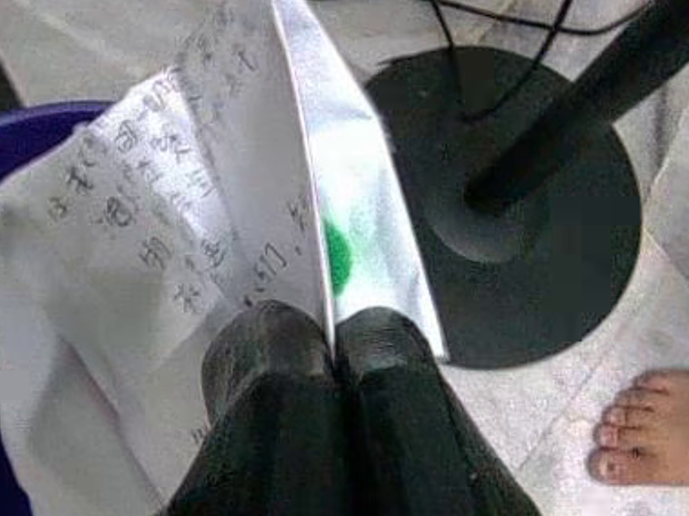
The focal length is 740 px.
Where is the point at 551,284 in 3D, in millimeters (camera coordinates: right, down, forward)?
(183, 25, 685)

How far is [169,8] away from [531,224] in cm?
38.5

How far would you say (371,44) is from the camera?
713mm

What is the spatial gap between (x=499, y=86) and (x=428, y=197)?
130mm

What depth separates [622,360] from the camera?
70.4cm

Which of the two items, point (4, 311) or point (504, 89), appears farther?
point (504, 89)

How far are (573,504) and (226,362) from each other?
644 mm

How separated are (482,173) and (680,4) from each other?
257 mm

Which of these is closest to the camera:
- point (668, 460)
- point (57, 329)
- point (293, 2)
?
point (293, 2)

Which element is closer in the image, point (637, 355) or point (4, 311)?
point (4, 311)

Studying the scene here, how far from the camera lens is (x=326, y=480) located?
62 millimetres

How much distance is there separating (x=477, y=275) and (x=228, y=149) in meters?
0.554

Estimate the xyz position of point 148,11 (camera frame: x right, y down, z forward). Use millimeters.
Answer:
(-182, -227, 679)

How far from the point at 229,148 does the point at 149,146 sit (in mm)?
17

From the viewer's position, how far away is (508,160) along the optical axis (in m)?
0.608

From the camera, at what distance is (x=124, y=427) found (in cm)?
16.2

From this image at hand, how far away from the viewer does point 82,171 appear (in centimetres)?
14.4

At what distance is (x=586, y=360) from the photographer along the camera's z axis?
69.6 centimetres

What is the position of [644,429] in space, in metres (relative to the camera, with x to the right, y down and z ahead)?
(0.260, 0.152, 0.669)

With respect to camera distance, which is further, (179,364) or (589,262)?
(589,262)

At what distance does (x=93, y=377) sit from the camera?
0.164 metres

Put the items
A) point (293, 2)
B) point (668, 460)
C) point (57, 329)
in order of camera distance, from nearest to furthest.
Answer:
point (293, 2)
point (57, 329)
point (668, 460)

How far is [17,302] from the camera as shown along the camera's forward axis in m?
0.169
